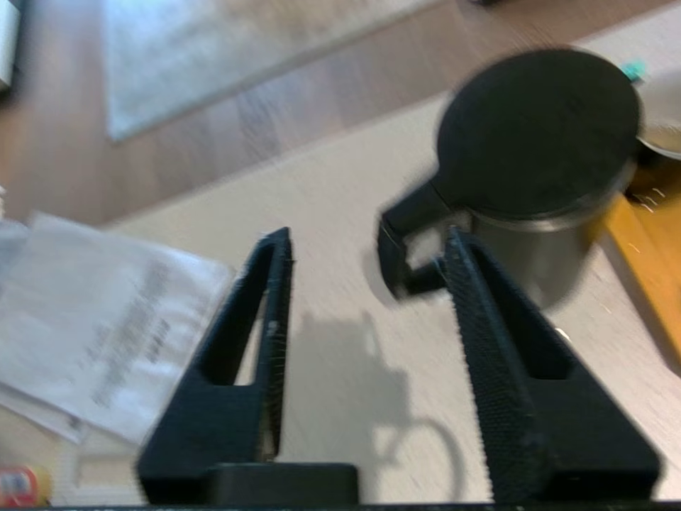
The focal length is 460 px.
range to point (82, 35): 239 cm
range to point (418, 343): 45 cm
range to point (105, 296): 56 cm
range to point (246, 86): 191 cm
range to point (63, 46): 241 cm
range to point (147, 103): 205 cm
